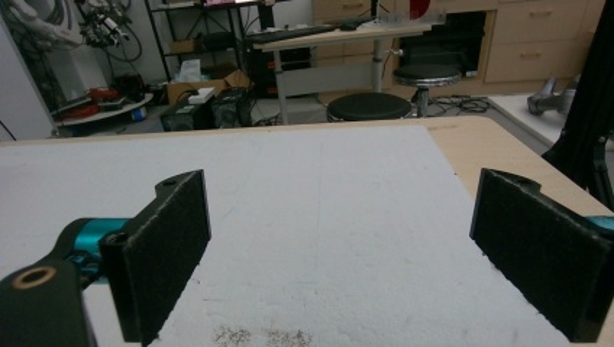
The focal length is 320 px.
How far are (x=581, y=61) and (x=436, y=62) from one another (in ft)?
3.305

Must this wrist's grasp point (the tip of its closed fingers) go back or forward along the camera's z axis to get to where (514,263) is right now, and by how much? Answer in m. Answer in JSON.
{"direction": "back", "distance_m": 0.027}

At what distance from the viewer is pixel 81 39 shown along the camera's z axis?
2.400 metres

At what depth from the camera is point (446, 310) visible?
165mm

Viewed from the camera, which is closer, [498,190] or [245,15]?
[498,190]

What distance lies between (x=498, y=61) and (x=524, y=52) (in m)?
0.177

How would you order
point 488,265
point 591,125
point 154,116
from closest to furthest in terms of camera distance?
point 488,265
point 591,125
point 154,116

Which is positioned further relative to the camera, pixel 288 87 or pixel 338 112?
pixel 288 87

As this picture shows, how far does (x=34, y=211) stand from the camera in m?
0.291

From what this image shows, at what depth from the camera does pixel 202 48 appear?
2.845m

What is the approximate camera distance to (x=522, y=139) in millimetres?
1763

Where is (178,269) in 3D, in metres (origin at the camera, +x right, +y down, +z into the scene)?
(-0.033, 0.025, 0.081)

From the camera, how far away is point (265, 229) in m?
0.238

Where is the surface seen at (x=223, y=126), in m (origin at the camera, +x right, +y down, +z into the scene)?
(-0.468, -0.263, 1.781)

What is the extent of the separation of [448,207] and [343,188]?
85 mm

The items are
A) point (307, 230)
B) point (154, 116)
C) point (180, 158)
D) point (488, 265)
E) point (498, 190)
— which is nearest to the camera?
point (498, 190)

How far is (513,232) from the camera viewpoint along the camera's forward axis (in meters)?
0.085

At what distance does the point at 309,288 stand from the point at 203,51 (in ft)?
9.977

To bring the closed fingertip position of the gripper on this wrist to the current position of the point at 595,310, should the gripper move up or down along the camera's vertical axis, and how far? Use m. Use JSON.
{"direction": "down", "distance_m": 0.022}

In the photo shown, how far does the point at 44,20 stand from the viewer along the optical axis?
7.187ft

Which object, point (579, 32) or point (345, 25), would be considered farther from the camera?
point (579, 32)

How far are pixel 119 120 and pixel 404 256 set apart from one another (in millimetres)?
3049

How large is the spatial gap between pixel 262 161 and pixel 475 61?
263.0 centimetres

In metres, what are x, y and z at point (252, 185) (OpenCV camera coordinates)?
(-0.051, 0.012, 0.297)

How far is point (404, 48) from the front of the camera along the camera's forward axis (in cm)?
241.4

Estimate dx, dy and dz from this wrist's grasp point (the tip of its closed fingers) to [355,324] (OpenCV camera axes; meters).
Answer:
(0.017, 0.072, 0.050)

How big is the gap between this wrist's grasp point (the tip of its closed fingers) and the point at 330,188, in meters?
0.168
